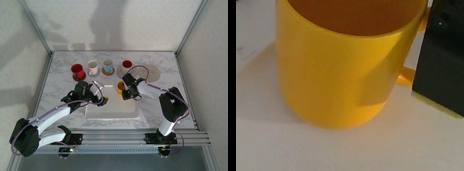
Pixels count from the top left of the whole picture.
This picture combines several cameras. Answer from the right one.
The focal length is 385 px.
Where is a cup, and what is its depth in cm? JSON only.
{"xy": [341, 35], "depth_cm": 18.2}
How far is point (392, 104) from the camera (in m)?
0.285
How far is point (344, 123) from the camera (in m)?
0.255
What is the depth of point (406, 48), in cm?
20.5
